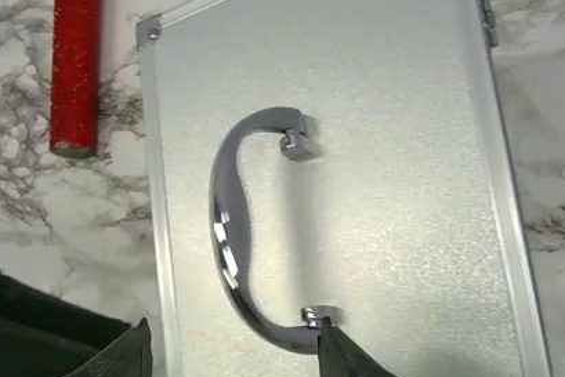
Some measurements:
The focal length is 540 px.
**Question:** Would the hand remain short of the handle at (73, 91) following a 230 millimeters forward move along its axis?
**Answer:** Yep.

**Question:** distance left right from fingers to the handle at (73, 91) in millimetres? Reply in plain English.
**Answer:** That's 150 millimeters left.

